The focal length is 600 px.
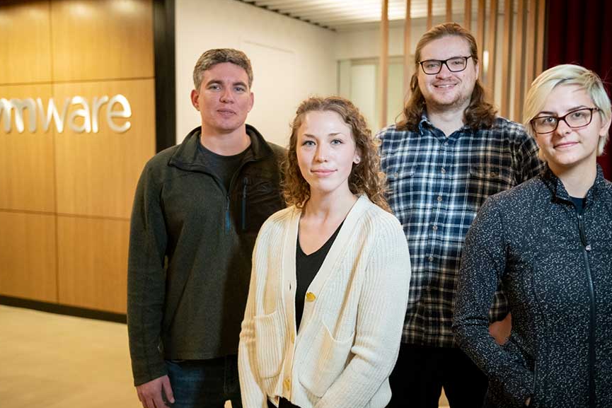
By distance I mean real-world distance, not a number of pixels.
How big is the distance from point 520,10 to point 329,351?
4.08 metres

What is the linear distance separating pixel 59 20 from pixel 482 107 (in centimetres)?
495

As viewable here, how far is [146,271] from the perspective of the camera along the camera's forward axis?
2.02 metres

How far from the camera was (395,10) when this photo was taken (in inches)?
270

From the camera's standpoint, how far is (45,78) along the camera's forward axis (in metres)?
5.95

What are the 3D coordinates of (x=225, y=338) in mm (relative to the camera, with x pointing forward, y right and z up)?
(1995, -266, -445)

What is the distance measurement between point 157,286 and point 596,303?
134cm

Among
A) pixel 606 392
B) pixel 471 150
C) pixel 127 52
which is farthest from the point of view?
pixel 127 52

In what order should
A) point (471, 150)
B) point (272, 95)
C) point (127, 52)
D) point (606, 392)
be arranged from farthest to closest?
1. point (272, 95)
2. point (127, 52)
3. point (471, 150)
4. point (606, 392)

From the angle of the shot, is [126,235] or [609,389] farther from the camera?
[126,235]

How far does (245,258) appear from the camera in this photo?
2.01 meters

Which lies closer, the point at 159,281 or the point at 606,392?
the point at 606,392

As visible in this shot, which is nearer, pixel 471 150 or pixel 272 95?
pixel 471 150

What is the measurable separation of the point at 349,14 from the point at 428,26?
2605mm

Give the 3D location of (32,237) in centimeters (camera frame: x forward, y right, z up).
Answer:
(619, -278, -34)

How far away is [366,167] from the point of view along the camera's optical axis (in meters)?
1.74

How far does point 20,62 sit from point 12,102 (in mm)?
417

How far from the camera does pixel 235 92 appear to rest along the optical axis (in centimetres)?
199

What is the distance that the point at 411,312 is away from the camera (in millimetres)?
2025

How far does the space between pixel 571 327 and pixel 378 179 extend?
2.14ft

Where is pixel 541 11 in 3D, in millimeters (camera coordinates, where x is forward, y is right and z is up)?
(4437, 1746, 1426)

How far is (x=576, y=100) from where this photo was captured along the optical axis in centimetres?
147

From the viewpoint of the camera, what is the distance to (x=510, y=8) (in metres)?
4.74
